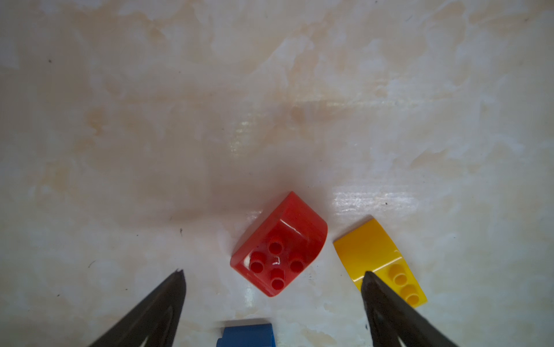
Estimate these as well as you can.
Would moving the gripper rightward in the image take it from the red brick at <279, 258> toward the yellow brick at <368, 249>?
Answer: Yes.
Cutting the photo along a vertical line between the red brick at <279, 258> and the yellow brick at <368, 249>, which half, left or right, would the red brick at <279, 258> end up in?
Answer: Left.
